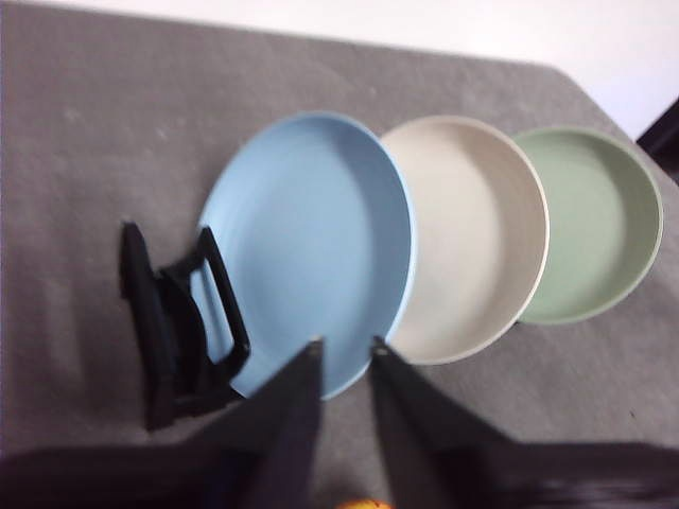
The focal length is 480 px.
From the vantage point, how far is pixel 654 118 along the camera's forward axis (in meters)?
1.437

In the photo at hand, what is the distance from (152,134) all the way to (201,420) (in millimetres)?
307

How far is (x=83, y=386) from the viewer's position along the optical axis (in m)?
0.333

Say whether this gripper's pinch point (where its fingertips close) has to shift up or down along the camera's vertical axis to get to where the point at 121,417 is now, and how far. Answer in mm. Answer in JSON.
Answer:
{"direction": "down", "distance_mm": 83}

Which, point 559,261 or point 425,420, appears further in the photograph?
point 559,261

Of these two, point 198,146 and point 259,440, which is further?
point 198,146

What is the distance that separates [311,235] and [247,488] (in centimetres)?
29.2

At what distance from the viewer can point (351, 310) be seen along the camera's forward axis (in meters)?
0.320

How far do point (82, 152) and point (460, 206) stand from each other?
1.161 feet

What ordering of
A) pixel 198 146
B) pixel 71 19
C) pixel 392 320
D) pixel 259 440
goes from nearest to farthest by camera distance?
1. pixel 259 440
2. pixel 392 320
3. pixel 198 146
4. pixel 71 19

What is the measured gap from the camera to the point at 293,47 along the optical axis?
28.49 inches

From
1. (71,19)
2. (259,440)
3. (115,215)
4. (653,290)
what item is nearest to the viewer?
(259,440)

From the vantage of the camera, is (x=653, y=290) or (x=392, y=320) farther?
(x=653, y=290)

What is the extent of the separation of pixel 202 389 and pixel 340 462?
4.62 inches

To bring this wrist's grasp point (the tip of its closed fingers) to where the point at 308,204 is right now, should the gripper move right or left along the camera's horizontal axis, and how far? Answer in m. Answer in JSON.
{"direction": "left", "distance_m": 0.029}

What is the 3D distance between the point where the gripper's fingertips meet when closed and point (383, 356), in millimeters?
19

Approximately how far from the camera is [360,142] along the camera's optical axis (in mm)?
320

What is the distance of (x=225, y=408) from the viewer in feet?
1.168

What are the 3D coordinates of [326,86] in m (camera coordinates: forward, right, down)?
(0.684, -0.030, -0.240)

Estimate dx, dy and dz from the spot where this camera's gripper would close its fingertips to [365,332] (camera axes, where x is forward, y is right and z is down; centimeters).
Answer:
(16.9, 1.1, 2.2)

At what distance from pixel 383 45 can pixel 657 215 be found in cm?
56.1

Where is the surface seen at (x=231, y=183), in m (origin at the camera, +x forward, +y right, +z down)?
(0.387, -0.093, -0.057)

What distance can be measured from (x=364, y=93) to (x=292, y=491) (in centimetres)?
67.8

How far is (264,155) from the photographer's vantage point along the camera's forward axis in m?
0.379

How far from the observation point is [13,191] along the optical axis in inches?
15.97

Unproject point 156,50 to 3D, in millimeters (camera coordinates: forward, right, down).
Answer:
(596, -235, -253)

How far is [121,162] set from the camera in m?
0.466
